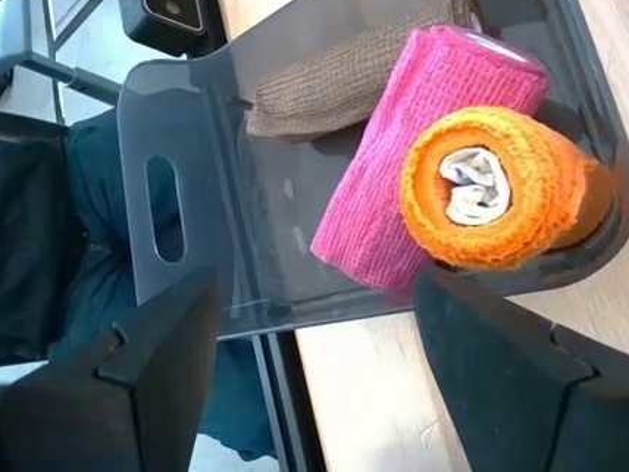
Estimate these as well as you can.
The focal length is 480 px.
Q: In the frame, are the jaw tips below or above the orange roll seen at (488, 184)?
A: Below
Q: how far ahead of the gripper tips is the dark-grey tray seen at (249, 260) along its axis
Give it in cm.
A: 15.4 centimeters
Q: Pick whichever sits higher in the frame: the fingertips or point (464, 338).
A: The fingertips
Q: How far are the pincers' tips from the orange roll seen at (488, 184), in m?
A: 0.043 meters
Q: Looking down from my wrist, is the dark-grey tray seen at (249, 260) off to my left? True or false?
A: True
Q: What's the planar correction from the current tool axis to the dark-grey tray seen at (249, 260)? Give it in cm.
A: Left: 2.8 centimeters, down: 7.3 centimeters
